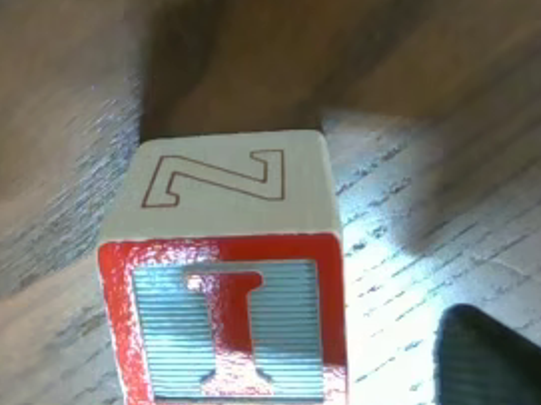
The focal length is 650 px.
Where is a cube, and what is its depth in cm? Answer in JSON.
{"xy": [220, 236], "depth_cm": 7.5}
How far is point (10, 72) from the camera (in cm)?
10.4
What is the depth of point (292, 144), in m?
0.096
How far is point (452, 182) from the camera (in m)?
0.101
